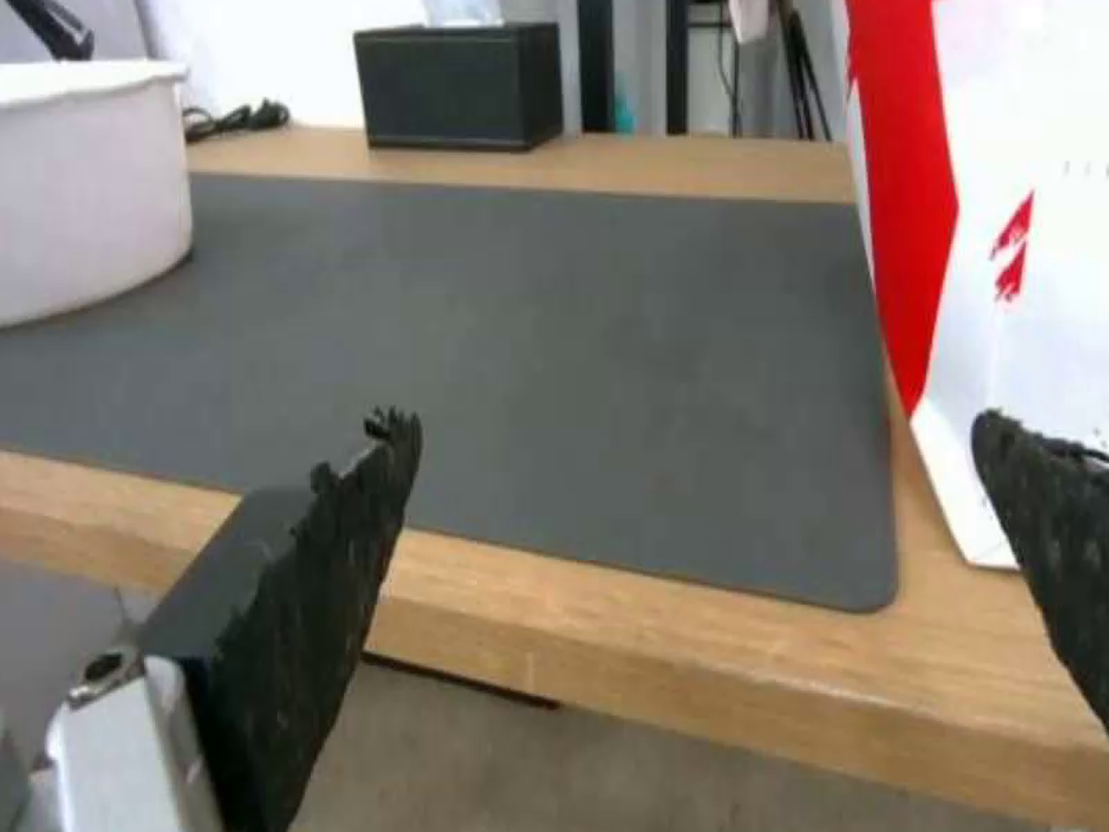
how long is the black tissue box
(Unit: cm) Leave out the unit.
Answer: 22.7
